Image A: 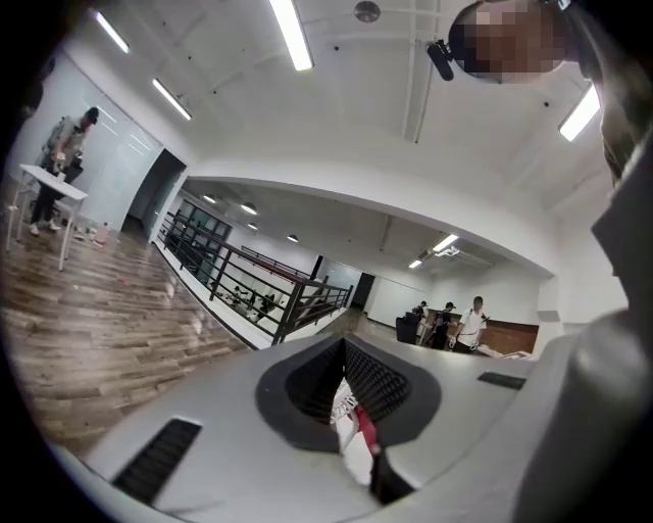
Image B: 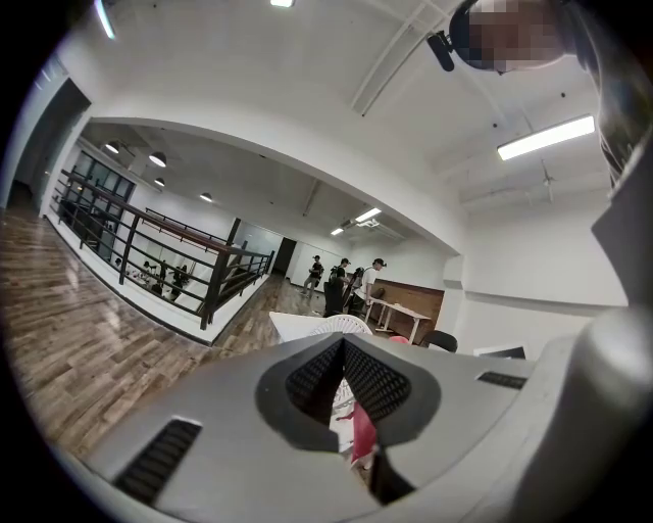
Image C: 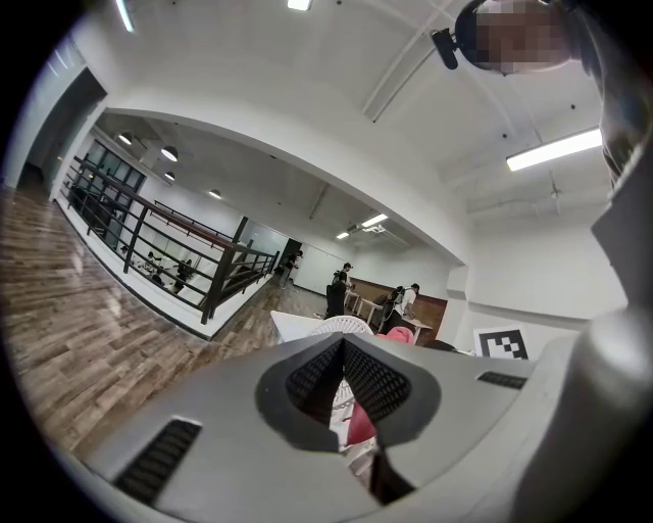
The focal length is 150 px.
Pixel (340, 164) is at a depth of 1.67 metres.
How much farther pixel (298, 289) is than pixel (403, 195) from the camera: 3.40 metres.
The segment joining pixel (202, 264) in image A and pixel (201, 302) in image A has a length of 5.60 metres.
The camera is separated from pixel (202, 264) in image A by 5.45 metres.
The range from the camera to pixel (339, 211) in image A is 4.85 metres.
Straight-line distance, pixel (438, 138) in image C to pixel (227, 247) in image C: 3.08 metres.
